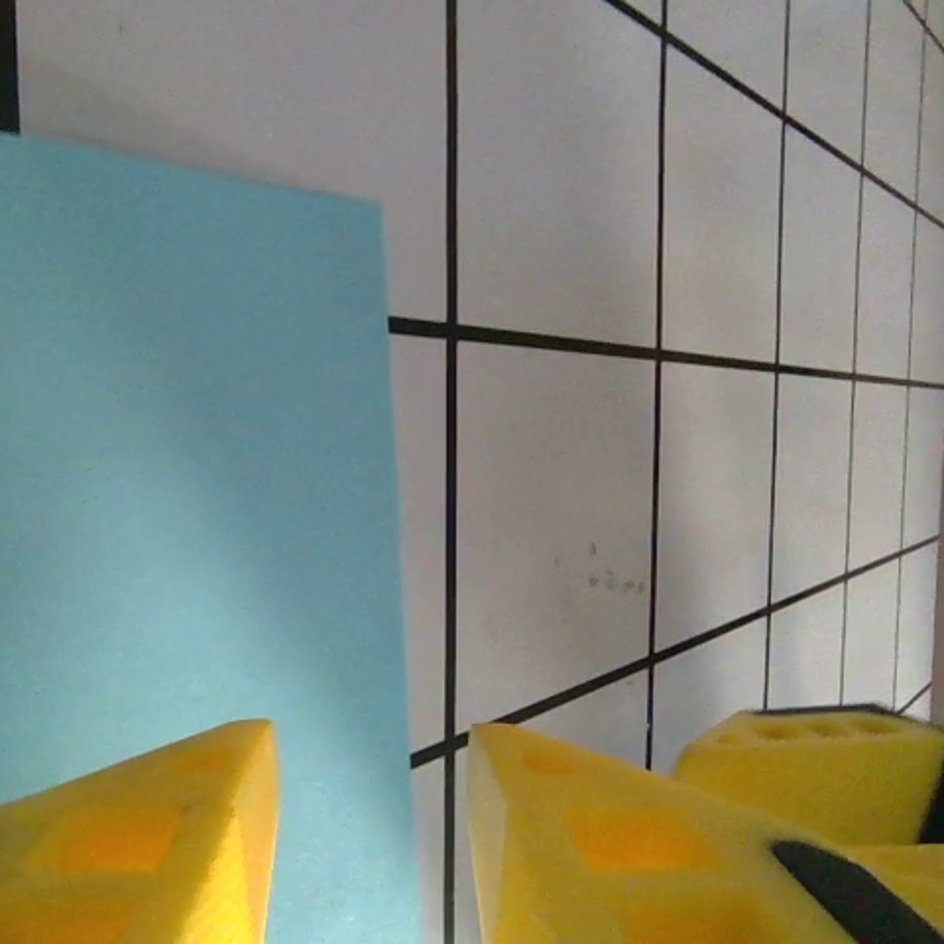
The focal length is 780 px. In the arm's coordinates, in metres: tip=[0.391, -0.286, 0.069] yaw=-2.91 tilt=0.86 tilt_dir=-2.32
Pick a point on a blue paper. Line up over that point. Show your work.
Blue paper: at (136, 349)
Spot straight below the gripper: (142, 668)
Gap right in the picture ≈ -0.001 m
Gap up in the picture ≈ 0.055 m
Picture right, in the arm's axes = (cos(yaw), sin(yaw)) = (cos(-2.91), sin(-2.91)) = (-0.973, -0.230)
Picture up, in the arm's axes = (-sin(yaw), cos(yaw)) = (0.230, -0.973)
Move = gap right * picture right + gap up * picture up = -0.001 * (-0.973, -0.230) + 0.055 * (0.230, -0.973) = (0.014, -0.053) m
Goal = tip + move = (0.391, -0.286) + (0.014, -0.053) = (0.405, -0.339) m
Distance to move = sqrt(0.014^2 + (-0.053)^2) = 0.055 m
Already lined up (within 0.02 m)? 0.055 >= 0.02, so no
